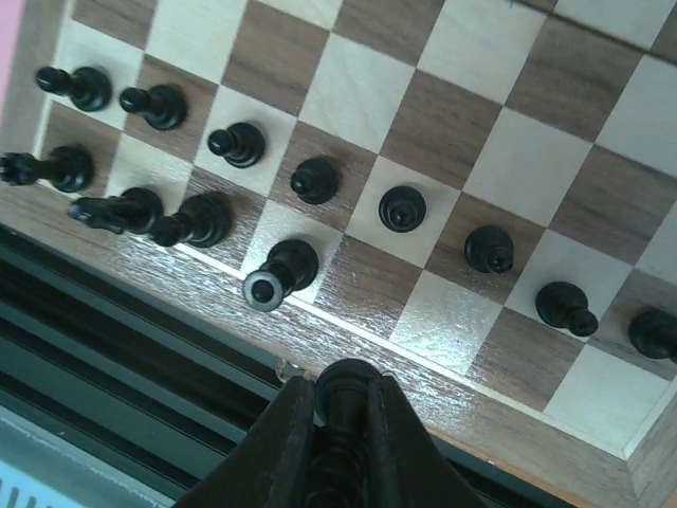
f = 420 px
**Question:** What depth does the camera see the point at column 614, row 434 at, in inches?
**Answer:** That's 5.7 inches.

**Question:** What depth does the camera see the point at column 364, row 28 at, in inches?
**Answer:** That's 5.3 inches.

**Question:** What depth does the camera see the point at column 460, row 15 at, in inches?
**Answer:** That's 5.1 inches.

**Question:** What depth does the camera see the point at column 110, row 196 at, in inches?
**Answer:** That's 5.7 inches.

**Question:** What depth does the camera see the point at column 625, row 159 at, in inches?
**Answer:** That's 5.1 inches.

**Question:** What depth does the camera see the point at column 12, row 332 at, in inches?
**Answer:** That's 8.4 inches.

